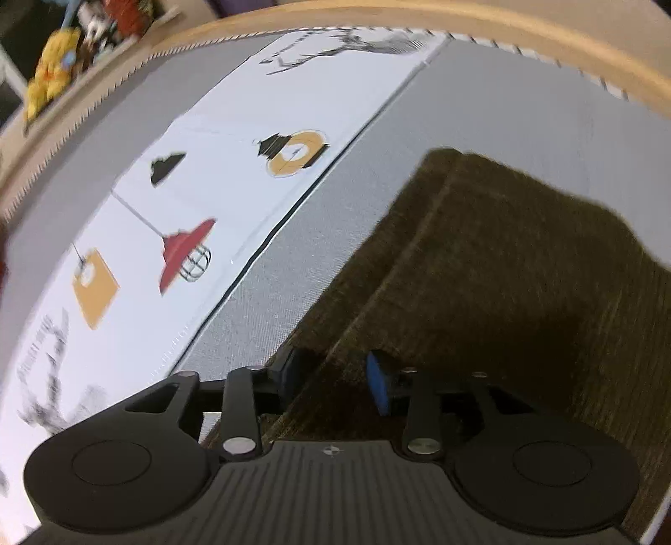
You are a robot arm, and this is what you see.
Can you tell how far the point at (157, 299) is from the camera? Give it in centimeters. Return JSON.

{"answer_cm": 24.5}

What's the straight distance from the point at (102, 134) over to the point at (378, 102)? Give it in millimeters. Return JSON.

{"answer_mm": 695}

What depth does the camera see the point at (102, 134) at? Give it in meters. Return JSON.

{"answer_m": 0.554}

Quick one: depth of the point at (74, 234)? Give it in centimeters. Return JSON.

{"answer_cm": 36.6}

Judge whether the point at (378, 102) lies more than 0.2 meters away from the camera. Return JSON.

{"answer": true}

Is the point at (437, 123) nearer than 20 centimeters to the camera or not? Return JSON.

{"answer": false}

